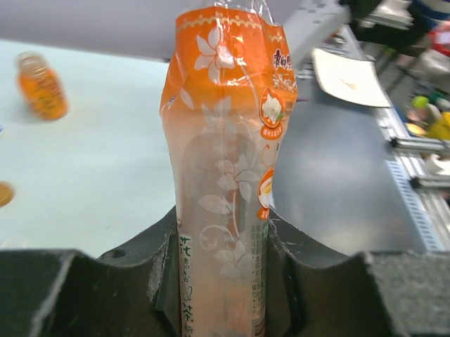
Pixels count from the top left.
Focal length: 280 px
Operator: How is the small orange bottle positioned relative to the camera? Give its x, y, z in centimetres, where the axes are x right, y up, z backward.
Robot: -31.0, 14.3, -45.9
